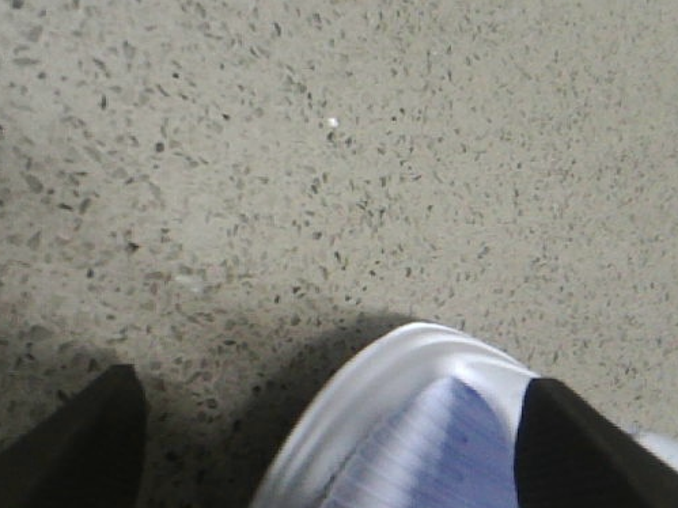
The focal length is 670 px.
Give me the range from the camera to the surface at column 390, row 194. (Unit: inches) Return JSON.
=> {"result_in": 7.0}
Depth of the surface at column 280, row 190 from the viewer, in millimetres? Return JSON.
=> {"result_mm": 156}
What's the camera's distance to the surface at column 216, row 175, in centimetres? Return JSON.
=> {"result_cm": 14.6}
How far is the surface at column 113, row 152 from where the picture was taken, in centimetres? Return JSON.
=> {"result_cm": 13.2}
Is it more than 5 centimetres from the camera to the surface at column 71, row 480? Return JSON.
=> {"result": true}
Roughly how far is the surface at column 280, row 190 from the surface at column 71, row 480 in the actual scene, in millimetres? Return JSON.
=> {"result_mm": 85}
